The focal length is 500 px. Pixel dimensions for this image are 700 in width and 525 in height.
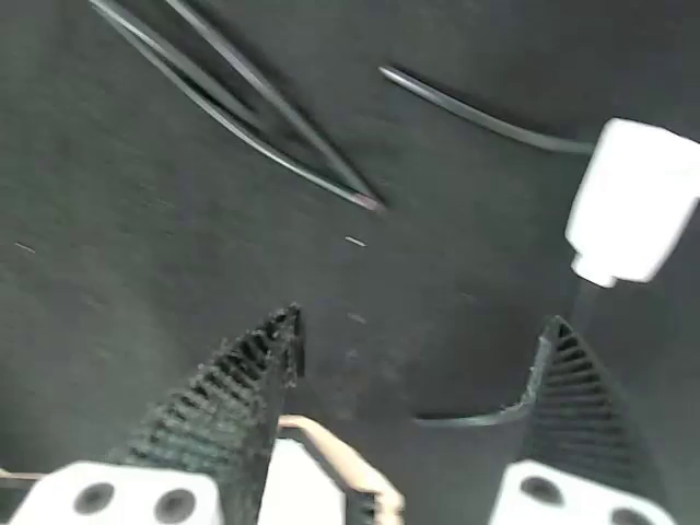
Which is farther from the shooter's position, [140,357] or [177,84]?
[140,357]

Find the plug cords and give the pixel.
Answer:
(251,116)

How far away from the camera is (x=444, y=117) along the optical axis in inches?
7.27

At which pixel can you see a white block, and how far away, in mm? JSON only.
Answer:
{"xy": [636, 197], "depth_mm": 186}

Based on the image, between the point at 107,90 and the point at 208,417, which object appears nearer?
the point at 208,417

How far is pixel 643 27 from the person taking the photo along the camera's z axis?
0.168 m

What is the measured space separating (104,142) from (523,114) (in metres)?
0.161

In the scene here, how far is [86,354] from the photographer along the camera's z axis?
24.6cm

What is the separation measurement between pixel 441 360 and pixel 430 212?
7.6cm

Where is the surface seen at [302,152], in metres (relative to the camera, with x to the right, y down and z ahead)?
(-0.016, -0.040, 0.194)

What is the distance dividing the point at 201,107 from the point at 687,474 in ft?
0.977

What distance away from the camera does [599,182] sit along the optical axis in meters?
0.188

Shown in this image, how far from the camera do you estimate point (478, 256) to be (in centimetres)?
20.9

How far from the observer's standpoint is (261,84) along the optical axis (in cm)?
18.3

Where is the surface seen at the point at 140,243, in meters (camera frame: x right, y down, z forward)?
(-0.088, -0.005, 0.216)

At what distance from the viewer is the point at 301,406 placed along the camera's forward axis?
0.254 m

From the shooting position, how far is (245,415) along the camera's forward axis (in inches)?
3.66

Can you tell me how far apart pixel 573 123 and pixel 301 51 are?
0.336 ft

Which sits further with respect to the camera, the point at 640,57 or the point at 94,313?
the point at 94,313
